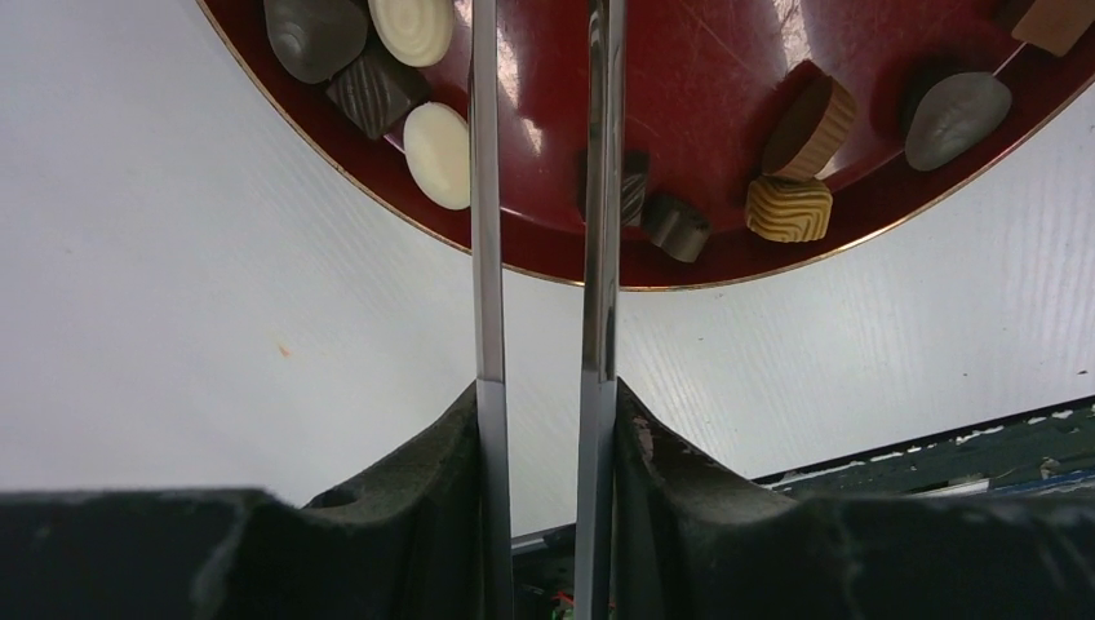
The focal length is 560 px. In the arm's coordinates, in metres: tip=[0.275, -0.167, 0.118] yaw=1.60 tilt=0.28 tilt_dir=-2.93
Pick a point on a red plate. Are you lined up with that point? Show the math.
Red plate: at (723, 78)
Where the gripper would land: (563, 214)
Offset right in the picture ≈ 0.058 m
Offset up in the picture ≈ 0.055 m
Picture right, in the arm's axes = (cos(yaw), sin(yaw)) = (cos(1.60), sin(1.60)) = (-0.029, 1.000)
Picture up, in the arm's axes = (-sin(yaw), cos(yaw)) = (-1.000, -0.029)
Move = offset right × picture right + offset up × picture up = 0.058 × (-0.029, 1.000) + 0.055 × (-1.000, -0.029) = (-0.057, 0.056) m
Goal = tip + move = (0.275, -0.167) + (-0.057, 0.056) = (0.218, -0.111) m
Length of the move = √((-0.057)² + 0.056²) = 0.080 m
Lined up (within 0.02 m)? 0.080 ≥ 0.02, so no
